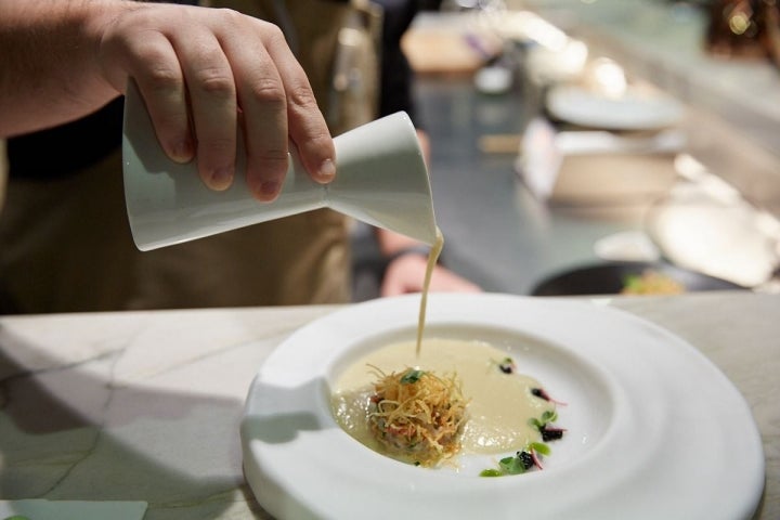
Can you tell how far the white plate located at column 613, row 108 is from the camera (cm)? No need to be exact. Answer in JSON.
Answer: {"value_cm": 204}
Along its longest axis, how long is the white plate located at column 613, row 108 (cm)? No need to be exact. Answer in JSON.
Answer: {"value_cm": 25}
